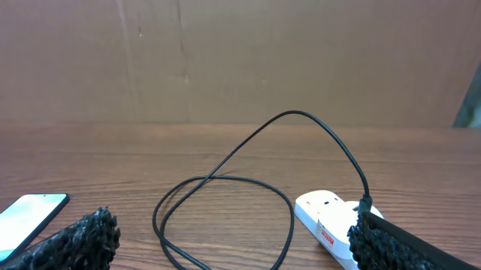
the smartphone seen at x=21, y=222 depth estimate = 32.8 centimetres
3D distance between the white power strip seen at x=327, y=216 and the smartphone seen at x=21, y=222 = 39.9 centimetres
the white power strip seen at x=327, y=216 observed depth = 27.4 centimetres
